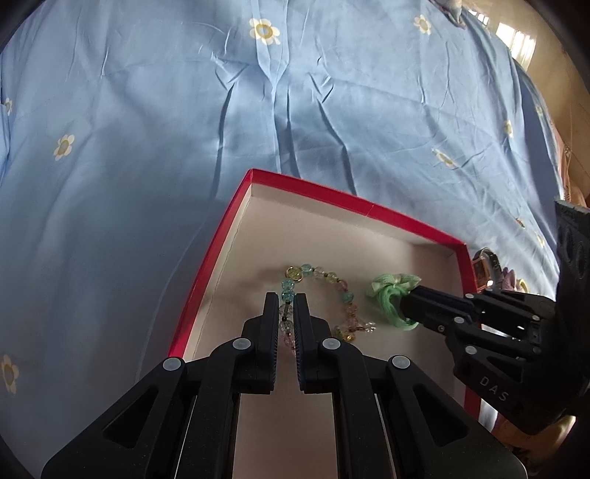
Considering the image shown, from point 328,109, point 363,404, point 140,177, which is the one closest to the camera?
point 363,404

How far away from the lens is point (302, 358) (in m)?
0.07

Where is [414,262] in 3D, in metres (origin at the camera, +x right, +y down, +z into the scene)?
(0.113, 0.018, 0.175)

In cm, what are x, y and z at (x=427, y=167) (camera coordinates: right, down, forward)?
(19.2, -10.0, 24.8)

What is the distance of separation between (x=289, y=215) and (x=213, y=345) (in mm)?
108

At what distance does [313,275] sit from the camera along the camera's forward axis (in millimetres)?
153

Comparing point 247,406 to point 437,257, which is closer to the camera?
point 247,406

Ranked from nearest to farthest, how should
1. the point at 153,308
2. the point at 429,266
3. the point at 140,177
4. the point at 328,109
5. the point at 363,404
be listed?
the point at 363,404 < the point at 153,308 < the point at 429,266 < the point at 140,177 < the point at 328,109

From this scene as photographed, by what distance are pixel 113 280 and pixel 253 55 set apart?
0.29m

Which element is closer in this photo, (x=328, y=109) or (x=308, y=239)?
(x=308, y=239)

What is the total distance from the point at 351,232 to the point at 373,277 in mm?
41

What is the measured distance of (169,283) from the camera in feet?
0.45

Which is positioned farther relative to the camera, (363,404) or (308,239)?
(308,239)

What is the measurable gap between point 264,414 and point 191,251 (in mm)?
118

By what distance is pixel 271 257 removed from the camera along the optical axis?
155mm

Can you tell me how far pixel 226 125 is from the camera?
9.37 inches

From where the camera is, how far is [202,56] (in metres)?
0.21

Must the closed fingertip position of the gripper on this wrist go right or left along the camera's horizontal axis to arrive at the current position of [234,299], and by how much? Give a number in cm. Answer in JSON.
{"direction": "left", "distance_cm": 3.1}

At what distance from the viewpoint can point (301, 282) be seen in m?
0.15

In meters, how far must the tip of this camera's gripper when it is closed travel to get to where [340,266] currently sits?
0.05

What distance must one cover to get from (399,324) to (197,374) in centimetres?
13.2

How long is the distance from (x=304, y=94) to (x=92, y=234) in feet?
0.99

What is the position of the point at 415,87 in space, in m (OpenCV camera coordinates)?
(0.229, -0.271, 0.278)

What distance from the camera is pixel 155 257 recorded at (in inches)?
5.88

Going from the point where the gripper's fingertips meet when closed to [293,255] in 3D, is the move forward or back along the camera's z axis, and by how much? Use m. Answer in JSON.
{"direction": "forward", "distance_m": 0.028}

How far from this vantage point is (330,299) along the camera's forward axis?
0.480 feet

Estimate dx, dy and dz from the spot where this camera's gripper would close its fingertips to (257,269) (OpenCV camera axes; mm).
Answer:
(-17, -17, 18)
